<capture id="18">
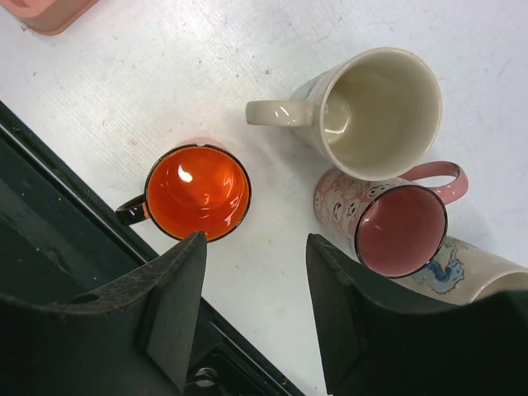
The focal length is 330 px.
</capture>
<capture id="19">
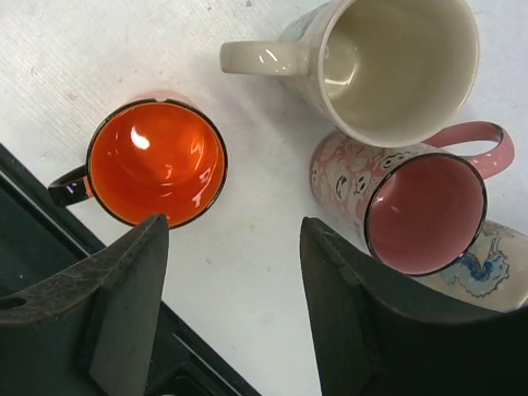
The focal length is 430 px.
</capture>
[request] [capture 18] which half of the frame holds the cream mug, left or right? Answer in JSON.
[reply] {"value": "right"}
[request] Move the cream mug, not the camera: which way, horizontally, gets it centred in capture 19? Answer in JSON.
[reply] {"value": "left"}
